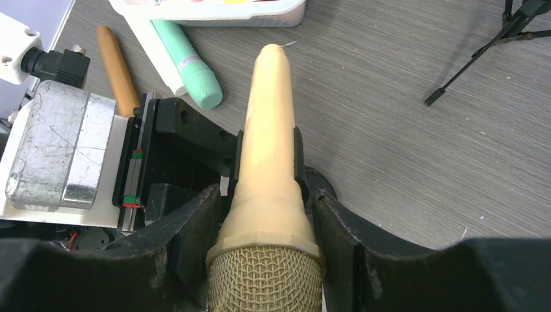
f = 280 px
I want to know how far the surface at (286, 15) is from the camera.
12.9 inches.
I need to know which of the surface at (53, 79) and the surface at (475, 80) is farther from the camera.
The surface at (475, 80).
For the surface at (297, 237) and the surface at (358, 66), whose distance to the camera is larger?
The surface at (358, 66).
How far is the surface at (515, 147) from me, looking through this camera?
11.5 inches.
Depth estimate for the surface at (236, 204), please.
4.8 inches.
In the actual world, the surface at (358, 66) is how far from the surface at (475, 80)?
5.0 inches.
